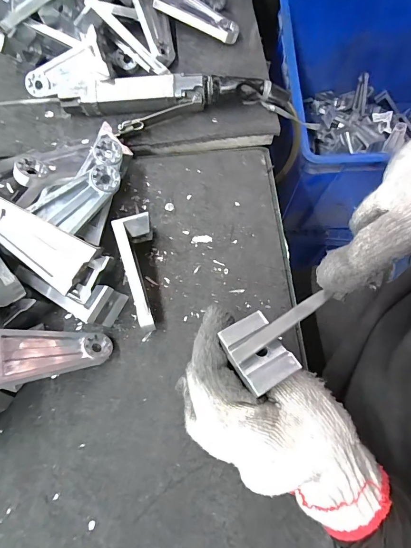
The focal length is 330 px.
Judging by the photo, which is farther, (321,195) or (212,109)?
(321,195)

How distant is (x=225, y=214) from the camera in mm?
325

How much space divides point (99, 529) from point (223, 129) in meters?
0.37

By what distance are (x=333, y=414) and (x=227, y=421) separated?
6.6 cm

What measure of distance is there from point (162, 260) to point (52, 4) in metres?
0.28

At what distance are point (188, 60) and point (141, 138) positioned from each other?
0.12 m

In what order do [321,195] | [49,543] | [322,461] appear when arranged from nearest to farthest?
[322,461], [49,543], [321,195]

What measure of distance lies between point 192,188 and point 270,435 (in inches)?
9.21

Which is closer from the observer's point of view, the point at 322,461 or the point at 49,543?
the point at 322,461

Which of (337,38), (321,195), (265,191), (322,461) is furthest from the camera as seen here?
(337,38)

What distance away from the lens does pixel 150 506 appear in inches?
10.00

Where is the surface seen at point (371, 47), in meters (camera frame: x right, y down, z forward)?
(0.391, -0.534, 0.773)

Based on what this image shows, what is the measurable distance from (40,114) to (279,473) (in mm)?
395

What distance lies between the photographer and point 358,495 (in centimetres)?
19.2

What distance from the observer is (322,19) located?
2.358 ft

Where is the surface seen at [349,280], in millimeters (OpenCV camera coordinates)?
(81, 4, 184)

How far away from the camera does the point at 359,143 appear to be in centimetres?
76.5

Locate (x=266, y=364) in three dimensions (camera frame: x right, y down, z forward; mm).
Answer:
(37, 54, 196)

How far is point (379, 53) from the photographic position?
783mm

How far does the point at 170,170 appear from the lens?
336 millimetres

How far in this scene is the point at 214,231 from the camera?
0.32 metres

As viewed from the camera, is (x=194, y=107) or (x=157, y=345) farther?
(x=194, y=107)

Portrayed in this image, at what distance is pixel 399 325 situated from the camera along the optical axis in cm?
31.1
